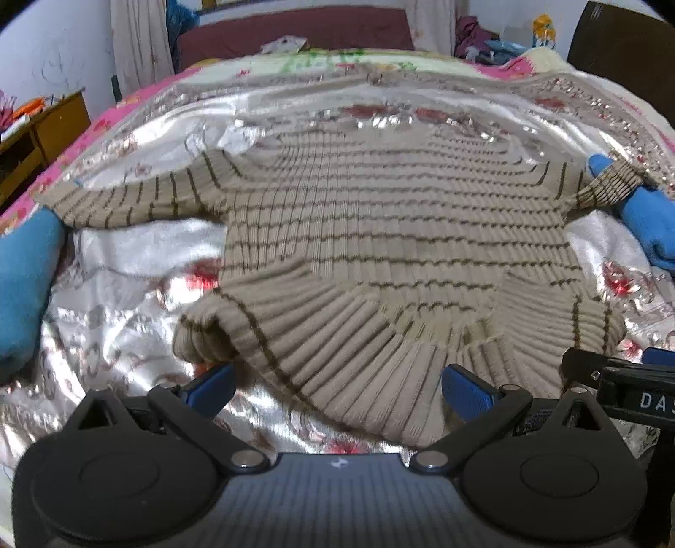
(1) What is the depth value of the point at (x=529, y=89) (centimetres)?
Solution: About 68.2 cm.
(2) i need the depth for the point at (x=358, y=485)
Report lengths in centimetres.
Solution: 5.3 cm.
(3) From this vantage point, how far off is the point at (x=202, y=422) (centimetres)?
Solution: Estimated at 7.2 cm.
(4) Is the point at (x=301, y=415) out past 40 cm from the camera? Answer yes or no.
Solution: no
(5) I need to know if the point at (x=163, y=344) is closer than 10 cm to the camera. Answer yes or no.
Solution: no
